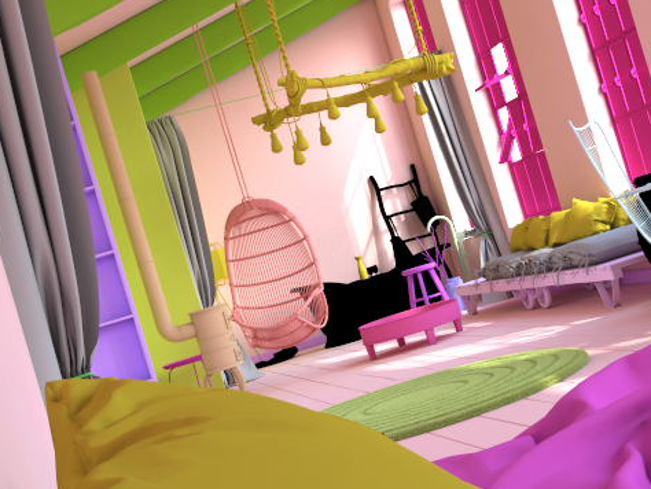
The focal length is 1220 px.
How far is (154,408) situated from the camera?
134 cm

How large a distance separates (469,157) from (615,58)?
129 inches

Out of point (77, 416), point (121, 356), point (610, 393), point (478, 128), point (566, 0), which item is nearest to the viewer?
point (77, 416)

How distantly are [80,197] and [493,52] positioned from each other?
906 centimetres

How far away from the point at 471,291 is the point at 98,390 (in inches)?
399

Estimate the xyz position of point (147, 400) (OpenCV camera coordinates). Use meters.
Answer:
(-0.21, 0.18, 1.45)

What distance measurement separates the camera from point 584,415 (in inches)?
98.6

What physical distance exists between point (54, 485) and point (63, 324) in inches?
36.2

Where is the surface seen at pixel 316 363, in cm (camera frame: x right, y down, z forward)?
(-8, 114, 1170)

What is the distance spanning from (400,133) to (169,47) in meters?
3.65

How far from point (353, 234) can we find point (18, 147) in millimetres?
10565

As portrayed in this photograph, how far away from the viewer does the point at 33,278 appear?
3.97 metres

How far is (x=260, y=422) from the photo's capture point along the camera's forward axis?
116 centimetres

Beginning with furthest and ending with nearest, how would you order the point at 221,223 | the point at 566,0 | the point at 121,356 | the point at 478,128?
the point at 221,223, the point at 478,128, the point at 566,0, the point at 121,356

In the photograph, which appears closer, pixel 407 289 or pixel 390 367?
pixel 390 367

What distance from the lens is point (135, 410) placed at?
4.63 feet

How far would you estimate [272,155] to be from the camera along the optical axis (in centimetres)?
1439

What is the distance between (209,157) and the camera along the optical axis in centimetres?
1425

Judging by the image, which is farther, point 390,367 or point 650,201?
point 390,367

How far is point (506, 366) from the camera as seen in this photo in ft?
22.0

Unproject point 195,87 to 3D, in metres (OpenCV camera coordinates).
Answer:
(-1.49, -1.81, 14.10)

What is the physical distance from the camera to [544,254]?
984 centimetres
